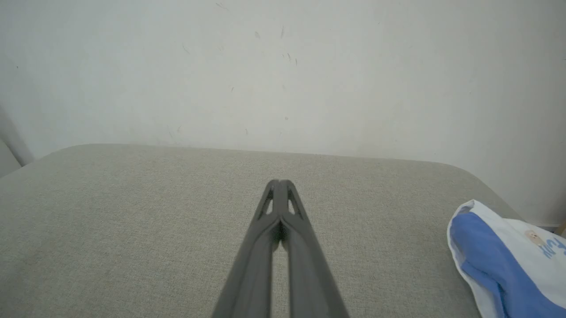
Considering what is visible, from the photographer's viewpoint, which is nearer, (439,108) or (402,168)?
(402,168)

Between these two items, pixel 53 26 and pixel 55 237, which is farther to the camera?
pixel 53 26

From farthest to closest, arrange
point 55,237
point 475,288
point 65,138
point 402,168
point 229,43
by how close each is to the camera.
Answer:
point 65,138 → point 229,43 → point 402,168 → point 55,237 → point 475,288

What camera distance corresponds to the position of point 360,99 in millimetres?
559

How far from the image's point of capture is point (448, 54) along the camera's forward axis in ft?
1.56

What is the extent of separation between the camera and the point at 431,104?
21.18 inches

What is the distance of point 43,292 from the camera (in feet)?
0.75

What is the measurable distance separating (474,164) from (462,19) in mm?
390

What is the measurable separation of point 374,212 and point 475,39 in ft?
1.51

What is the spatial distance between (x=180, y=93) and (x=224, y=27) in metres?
0.23

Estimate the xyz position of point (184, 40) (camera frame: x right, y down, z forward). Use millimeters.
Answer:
(-246, -302, 551)

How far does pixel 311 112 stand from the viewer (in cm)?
59.8

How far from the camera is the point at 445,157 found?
605 millimetres

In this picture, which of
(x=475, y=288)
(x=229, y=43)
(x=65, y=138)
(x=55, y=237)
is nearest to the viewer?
(x=475, y=288)

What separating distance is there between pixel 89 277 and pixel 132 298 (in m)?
0.07

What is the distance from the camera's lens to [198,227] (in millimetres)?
299

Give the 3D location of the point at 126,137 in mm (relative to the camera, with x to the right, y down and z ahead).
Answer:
(-537, -74, 750)

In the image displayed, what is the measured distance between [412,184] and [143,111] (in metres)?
0.76

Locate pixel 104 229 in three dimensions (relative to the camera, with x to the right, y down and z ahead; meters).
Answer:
(-0.246, 0.098, 0.298)

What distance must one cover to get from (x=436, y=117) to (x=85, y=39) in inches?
38.49

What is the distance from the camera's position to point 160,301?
0.732 feet

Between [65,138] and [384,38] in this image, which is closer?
[384,38]

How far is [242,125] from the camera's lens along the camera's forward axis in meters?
0.66
